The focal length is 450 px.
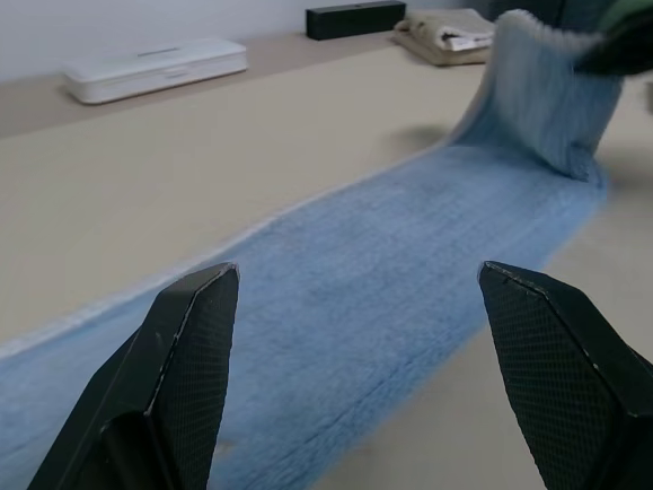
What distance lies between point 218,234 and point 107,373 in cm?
17.8

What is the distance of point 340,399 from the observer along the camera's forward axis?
156 mm

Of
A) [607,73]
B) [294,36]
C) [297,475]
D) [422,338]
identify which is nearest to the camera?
[297,475]

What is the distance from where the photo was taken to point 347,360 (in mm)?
169

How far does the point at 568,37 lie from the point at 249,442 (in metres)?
0.269

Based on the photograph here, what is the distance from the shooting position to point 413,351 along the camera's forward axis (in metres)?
0.174

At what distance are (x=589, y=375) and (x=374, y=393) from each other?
4.02 inches

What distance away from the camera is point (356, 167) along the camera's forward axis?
0.303m

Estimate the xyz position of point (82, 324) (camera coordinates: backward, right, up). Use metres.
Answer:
(-0.184, -0.102, -0.033)

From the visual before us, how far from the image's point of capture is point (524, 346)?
0.277 ft

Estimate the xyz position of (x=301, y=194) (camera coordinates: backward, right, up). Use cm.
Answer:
(-27.3, -1.5, 3.1)

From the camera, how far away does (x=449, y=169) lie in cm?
29.5

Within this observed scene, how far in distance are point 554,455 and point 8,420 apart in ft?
0.536

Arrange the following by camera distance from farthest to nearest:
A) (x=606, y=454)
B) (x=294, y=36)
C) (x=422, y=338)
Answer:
(x=294, y=36)
(x=422, y=338)
(x=606, y=454)

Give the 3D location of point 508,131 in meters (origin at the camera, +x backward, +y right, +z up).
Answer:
(-0.311, 0.127, 0.079)

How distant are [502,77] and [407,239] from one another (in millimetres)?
147

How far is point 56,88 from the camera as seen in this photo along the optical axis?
47.3cm

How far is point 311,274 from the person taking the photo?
0.208m

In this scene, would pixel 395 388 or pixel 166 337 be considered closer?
pixel 166 337

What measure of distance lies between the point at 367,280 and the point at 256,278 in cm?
5.1

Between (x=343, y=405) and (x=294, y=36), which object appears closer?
(x=343, y=405)

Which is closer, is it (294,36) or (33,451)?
(33,451)

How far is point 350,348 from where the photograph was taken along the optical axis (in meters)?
0.173
